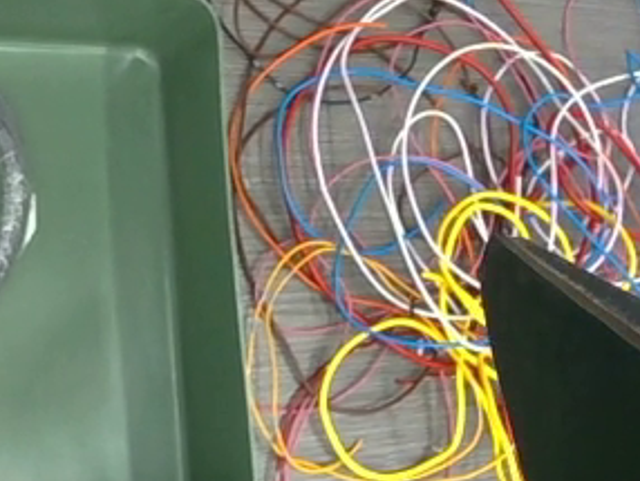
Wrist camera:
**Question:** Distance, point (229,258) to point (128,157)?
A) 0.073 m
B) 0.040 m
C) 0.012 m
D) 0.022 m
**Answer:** A

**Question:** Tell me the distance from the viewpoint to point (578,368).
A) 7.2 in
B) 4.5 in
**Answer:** B

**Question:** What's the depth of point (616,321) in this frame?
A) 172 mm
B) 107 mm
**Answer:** B

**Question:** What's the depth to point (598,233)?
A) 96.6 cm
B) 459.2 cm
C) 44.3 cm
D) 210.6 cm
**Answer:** C

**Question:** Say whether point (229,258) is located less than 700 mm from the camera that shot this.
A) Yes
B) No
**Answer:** A

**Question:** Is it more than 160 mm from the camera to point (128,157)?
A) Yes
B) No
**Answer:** A

